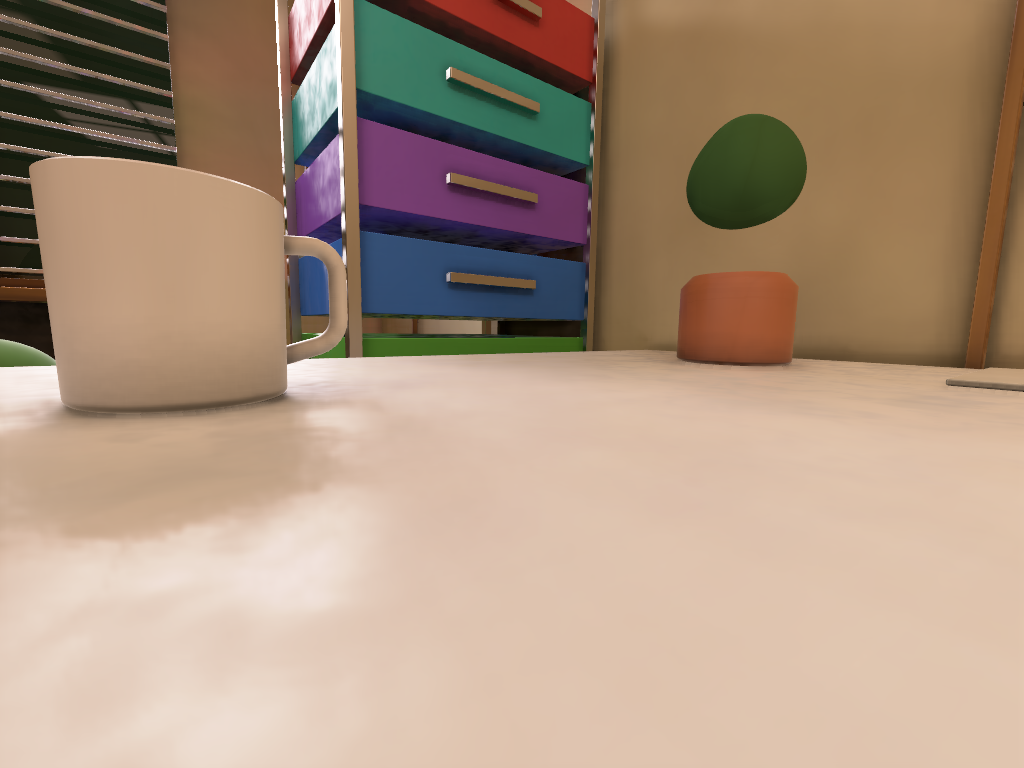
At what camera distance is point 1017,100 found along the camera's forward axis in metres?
0.505

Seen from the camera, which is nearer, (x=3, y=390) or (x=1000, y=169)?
(x=3, y=390)

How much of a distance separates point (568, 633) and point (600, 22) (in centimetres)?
121.5

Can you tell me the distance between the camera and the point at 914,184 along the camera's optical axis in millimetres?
599

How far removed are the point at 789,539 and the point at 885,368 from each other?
1.928 feet

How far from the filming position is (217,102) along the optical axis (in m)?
1.668

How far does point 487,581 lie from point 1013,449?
8.10 inches

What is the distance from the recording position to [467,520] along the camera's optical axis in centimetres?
9.5

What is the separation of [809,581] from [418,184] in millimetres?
809

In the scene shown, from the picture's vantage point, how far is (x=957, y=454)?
0.154 metres

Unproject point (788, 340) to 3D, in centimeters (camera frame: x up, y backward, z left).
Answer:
(5.2, -53.0, -32.7)

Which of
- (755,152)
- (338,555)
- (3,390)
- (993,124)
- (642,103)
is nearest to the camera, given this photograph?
(338,555)

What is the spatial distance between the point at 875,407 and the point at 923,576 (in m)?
0.218

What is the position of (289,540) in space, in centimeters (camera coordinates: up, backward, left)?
(-3.0, -8.5, 4.2)

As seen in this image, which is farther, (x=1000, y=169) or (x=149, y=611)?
(x=1000, y=169)

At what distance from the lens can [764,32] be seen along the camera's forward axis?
2.404 feet

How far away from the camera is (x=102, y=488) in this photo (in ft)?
0.360

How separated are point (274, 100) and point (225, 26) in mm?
260

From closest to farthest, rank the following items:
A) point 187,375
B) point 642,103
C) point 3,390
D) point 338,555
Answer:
point 338,555 < point 187,375 < point 3,390 < point 642,103

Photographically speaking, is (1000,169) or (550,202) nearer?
(1000,169)

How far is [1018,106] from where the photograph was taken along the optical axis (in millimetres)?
505

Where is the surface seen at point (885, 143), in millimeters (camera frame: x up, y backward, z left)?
(333, -620, -517)

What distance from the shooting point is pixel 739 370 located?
469 mm
